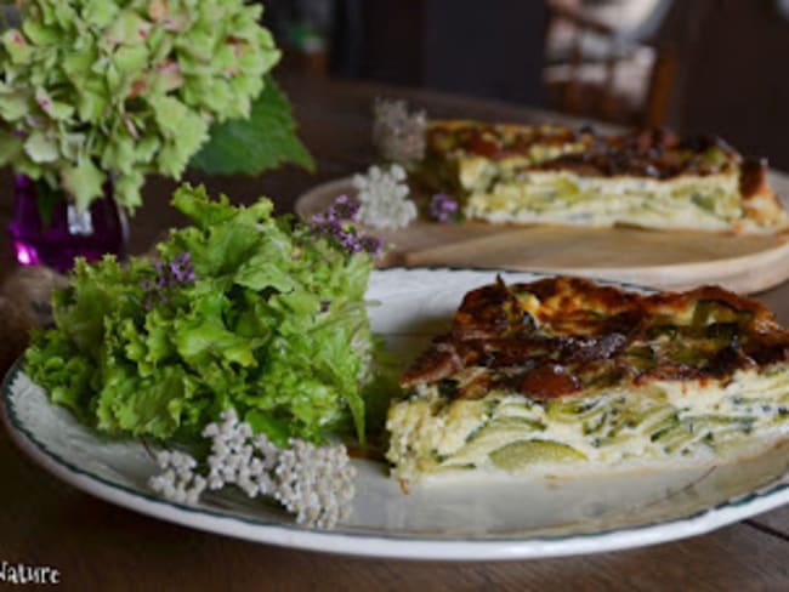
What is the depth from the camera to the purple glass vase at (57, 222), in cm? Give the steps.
Opposite edges: (9, 223), (126, 223)
Physical size across the view ≈ 6.0 cm
Size in the image = 126 - 9 = 117 px
Focal length ≈ 1550 px
Distance = focal length * physical size / size in the image = 1550 * 6.0 / 117 = 79.5 cm
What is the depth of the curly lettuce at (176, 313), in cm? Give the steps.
Opposite edges: (24, 352), (372, 352)
Physical size across the view ≈ 13.0 cm
Size in the image = 372 - 24 = 348 px
Distance = focal length * physical size / size in the image = 1550 * 13.0 / 348 = 57.9 cm
